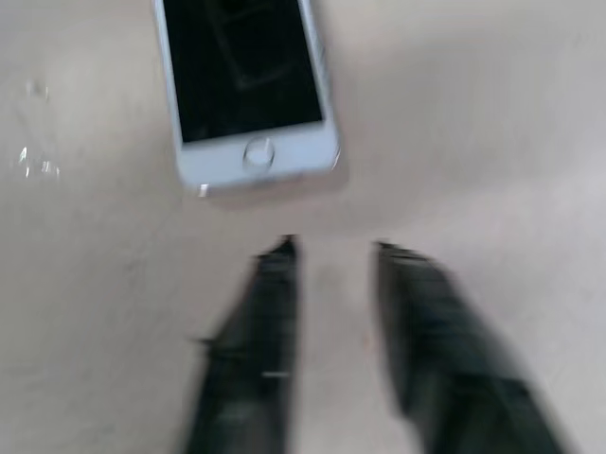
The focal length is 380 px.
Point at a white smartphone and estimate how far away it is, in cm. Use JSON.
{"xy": [249, 85], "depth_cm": 13.4}
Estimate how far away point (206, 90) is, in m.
0.135
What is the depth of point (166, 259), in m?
0.144
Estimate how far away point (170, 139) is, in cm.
14.4
